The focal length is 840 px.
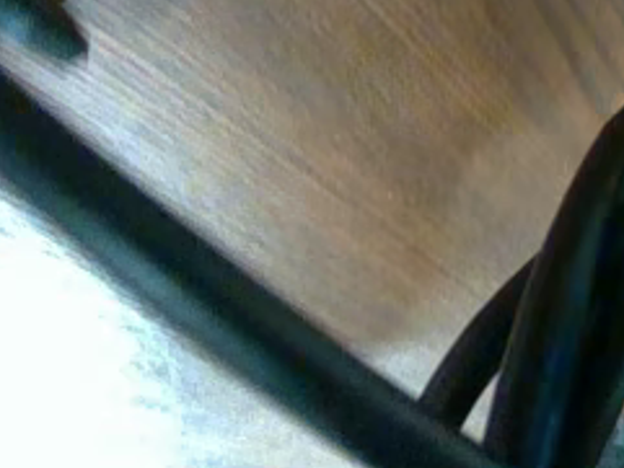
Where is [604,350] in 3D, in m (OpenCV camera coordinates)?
(0.032, 0.013, 0.087)

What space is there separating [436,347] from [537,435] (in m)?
0.22

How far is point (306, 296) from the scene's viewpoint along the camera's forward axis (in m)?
0.26

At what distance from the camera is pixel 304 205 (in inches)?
9.42

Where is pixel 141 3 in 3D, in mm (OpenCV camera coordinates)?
(-34, -48, 190)

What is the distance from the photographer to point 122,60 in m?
0.20

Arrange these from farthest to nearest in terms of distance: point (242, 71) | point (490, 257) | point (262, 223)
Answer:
point (490, 257)
point (262, 223)
point (242, 71)

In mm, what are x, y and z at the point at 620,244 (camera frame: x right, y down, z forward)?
(33, 1, 87)

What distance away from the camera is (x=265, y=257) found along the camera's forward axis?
24.8 centimetres

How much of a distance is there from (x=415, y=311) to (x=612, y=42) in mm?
109

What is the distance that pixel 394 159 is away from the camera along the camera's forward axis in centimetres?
23.7

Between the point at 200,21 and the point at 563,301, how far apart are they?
0.429ft

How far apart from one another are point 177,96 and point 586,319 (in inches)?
5.48

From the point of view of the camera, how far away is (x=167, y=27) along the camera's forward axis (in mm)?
195

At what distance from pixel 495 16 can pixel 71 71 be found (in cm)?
10.0

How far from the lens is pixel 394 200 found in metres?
0.25

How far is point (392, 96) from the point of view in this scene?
0.22 meters

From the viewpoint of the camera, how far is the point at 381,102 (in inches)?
8.77

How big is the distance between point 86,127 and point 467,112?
0.10m

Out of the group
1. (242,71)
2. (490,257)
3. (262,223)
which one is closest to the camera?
(242,71)

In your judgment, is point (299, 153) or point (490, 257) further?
point (490, 257)

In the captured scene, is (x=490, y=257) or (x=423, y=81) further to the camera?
(x=490, y=257)
